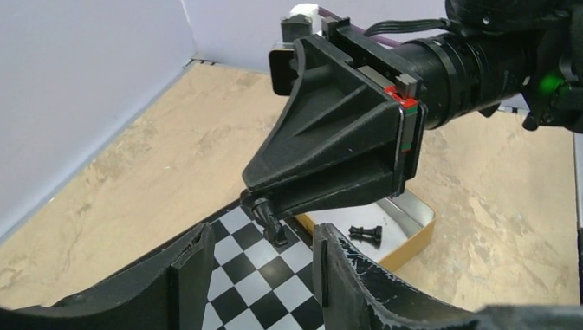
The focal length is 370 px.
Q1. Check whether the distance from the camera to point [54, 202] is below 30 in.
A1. yes

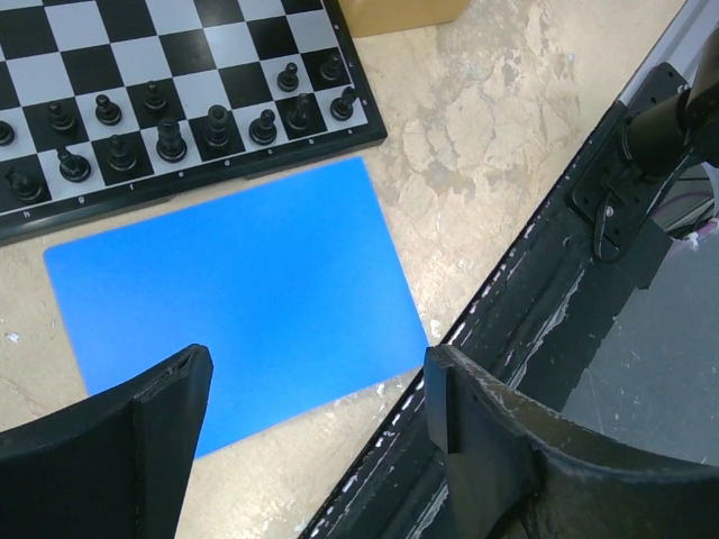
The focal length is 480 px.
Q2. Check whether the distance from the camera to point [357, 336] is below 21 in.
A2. yes

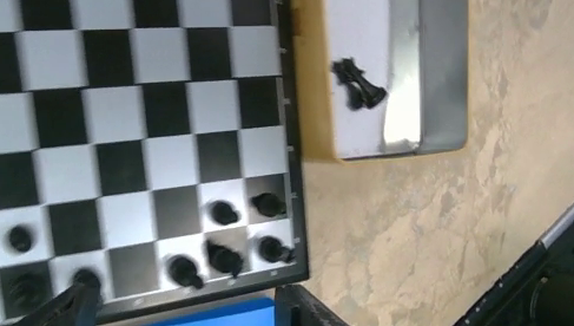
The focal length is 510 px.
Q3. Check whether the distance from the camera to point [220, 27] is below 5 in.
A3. no

